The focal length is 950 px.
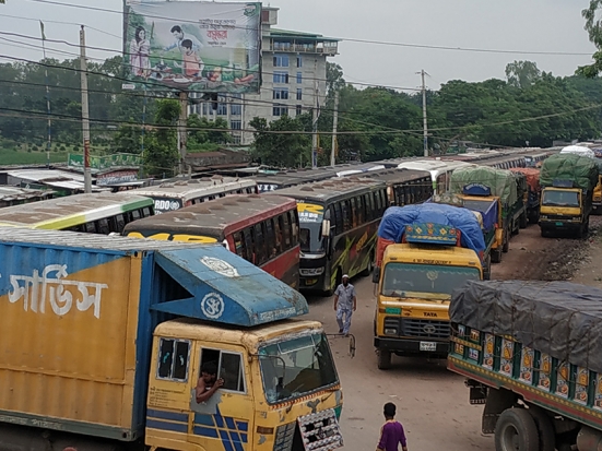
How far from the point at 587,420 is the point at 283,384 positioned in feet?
11.5

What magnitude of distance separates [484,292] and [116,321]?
5037mm

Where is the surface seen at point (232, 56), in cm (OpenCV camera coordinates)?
(-368, -906, 5118)

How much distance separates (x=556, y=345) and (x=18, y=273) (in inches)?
240

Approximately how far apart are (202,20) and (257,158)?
13.6m

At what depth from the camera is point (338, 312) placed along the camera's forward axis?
18614mm

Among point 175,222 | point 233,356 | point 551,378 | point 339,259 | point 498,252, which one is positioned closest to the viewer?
point 233,356

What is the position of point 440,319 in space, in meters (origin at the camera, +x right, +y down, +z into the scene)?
(2.36, 1.59, 16.07)

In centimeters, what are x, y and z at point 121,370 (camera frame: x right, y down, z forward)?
(-183, 148, 978)

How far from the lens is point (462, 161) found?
50000 millimetres

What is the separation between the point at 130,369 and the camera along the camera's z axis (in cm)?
974

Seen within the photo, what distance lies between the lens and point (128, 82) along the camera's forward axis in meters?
49.8

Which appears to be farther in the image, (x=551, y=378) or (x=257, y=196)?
(x=257, y=196)

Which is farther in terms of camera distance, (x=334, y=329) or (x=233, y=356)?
(x=334, y=329)

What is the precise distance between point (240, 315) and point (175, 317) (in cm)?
87

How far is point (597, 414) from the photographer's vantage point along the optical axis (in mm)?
10283

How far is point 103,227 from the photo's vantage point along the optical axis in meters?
20.2

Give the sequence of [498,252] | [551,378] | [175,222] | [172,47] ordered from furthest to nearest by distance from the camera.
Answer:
[172,47]
[498,252]
[175,222]
[551,378]

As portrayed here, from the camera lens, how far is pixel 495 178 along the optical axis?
3284 centimetres

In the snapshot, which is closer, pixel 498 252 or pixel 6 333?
pixel 6 333

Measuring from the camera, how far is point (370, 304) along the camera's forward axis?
2419cm

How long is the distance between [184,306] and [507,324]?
4337mm

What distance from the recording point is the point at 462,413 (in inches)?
580
